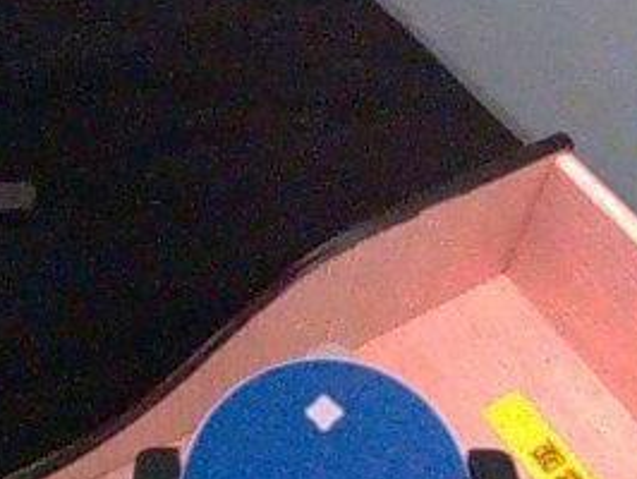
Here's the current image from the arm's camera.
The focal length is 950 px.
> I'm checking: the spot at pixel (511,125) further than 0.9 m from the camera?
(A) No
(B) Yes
(A)
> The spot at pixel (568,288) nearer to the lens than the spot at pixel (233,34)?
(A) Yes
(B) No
(A)
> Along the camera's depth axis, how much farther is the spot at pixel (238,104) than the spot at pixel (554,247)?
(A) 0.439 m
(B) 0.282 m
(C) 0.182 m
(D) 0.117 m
(C)
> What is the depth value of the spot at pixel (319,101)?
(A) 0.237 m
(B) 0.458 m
(B)
